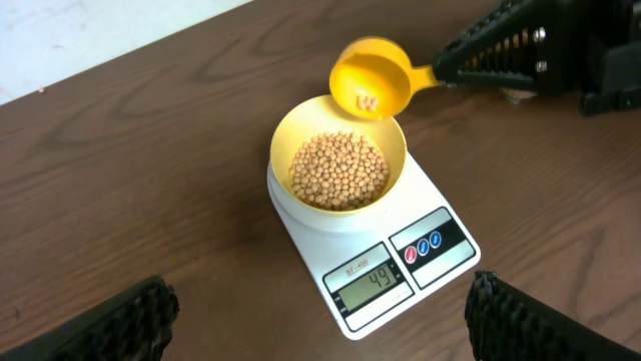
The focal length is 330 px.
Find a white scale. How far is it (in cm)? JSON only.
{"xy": [386, 254], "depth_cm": 30.8}
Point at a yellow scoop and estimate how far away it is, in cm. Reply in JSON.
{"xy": [375, 79], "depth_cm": 25.7}
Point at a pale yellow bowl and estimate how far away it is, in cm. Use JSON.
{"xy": [316, 116], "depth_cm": 32.1}
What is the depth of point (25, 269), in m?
0.332
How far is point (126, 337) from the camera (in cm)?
7.9
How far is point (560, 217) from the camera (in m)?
0.337
